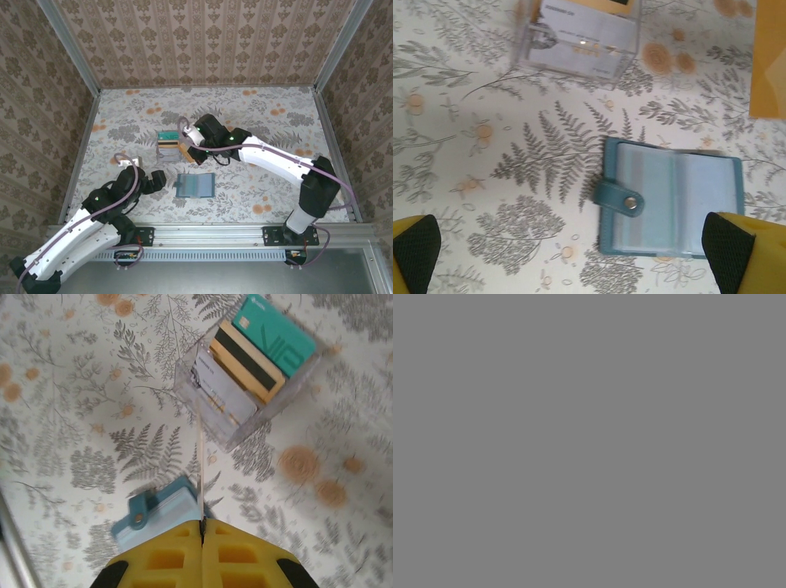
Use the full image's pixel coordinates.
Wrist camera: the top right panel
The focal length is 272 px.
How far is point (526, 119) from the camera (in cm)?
24.0
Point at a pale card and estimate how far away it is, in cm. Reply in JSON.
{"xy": [584, 40], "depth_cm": 24.4}
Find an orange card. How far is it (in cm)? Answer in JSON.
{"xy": [769, 51], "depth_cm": 16.9}
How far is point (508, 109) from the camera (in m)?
0.24
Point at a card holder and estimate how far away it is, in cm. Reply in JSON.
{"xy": [675, 200], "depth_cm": 25.9}
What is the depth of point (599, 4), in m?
0.25
